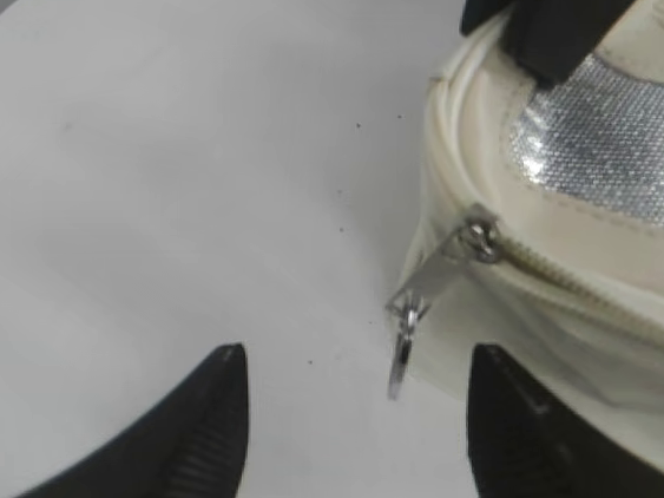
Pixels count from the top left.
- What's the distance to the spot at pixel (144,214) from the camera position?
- 244 mm.
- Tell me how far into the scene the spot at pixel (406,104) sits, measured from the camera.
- 256 mm.
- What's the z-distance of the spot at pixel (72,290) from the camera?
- 234 mm.
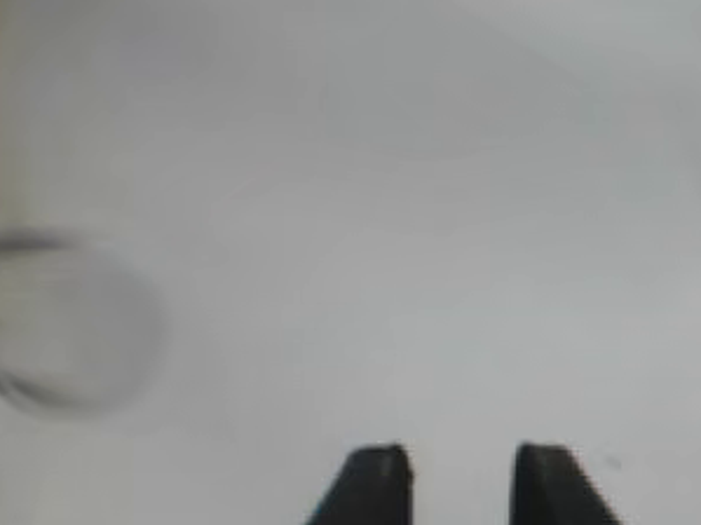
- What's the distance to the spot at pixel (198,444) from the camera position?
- 234 mm.
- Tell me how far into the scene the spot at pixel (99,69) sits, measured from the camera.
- 261 mm.
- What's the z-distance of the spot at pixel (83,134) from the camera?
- 256 mm.
